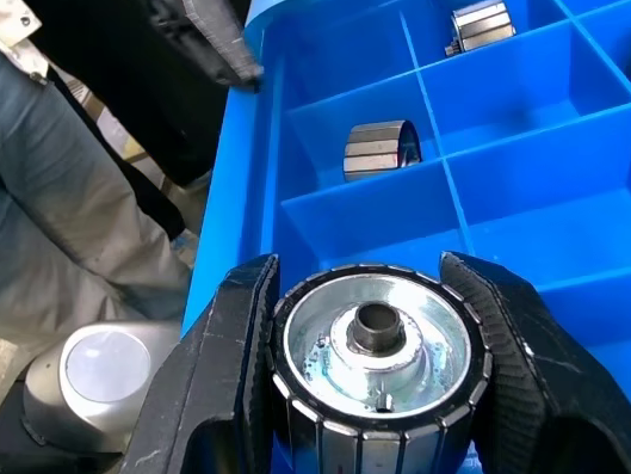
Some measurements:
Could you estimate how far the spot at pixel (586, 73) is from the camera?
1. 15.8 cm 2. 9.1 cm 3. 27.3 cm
1. 15.8 cm

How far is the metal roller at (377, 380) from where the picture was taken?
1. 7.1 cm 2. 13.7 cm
1. 7.1 cm

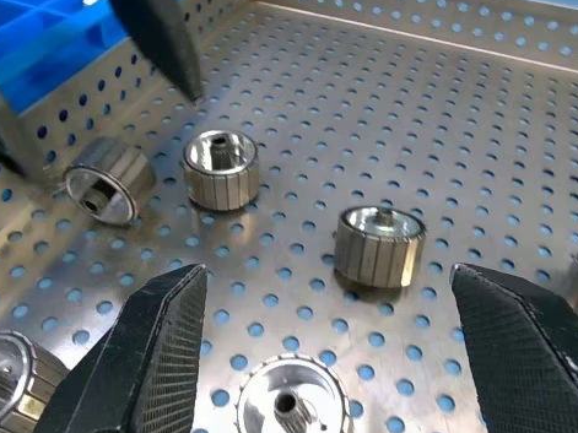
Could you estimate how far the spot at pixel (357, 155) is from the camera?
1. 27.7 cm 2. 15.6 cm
1. 27.7 cm

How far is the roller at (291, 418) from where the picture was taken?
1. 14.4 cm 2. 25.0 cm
1. 14.4 cm

